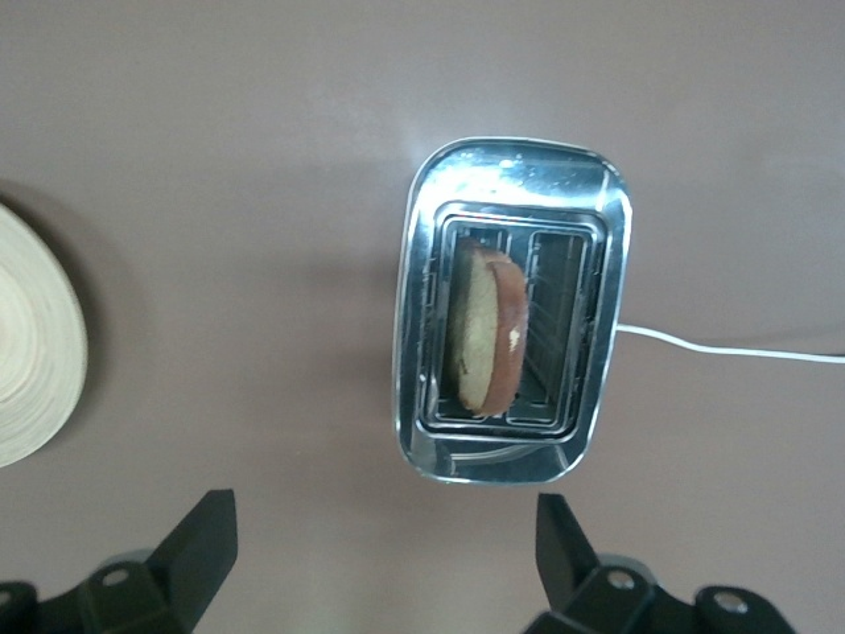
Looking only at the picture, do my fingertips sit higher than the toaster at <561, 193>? No.
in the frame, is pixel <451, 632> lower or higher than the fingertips Pixel <451, 632> is lower in the frame.
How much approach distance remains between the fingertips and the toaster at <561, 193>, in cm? I'd say 18 cm.
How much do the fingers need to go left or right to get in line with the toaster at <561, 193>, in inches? About 4 in to the right, I think.
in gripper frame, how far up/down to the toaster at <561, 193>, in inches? Shift 5 in up.
